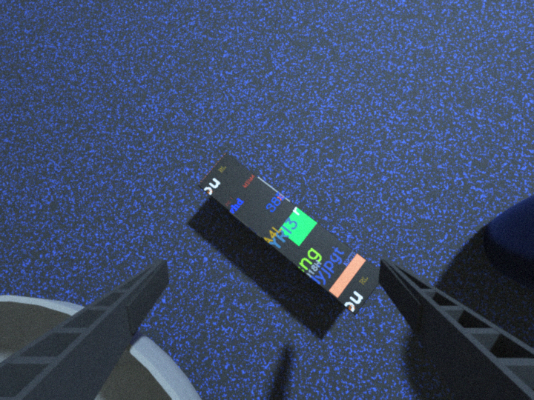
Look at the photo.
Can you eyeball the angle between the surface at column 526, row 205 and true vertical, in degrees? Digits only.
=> 9
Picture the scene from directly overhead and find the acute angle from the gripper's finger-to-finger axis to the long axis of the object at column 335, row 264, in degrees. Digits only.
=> 39
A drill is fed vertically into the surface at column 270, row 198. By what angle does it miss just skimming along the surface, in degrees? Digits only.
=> 90
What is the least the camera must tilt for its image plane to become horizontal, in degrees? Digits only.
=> 12
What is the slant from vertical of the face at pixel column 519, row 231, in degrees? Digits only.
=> 8
